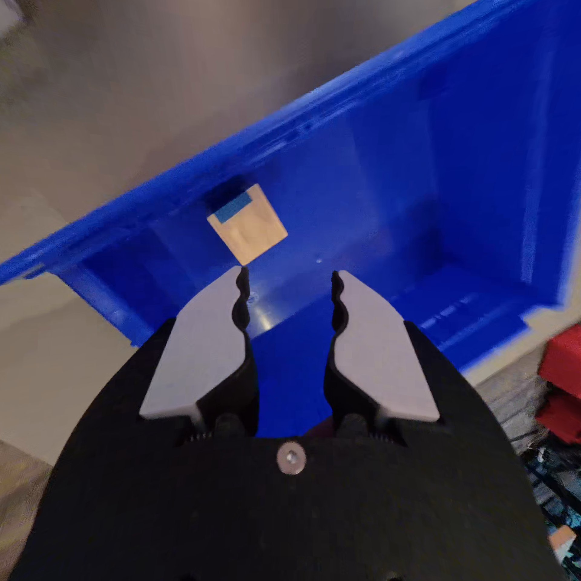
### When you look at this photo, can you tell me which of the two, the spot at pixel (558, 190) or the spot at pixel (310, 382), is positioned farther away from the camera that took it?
spot at pixel (310, 382)

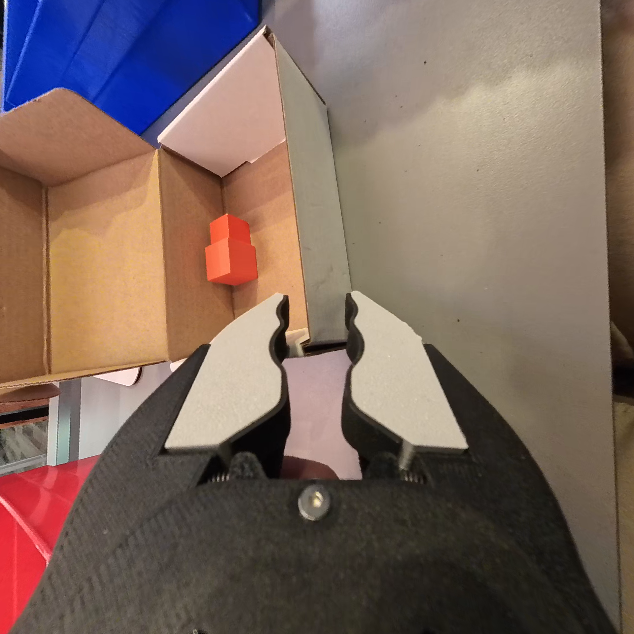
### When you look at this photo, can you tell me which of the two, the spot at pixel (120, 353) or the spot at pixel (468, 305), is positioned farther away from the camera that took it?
spot at pixel (120, 353)

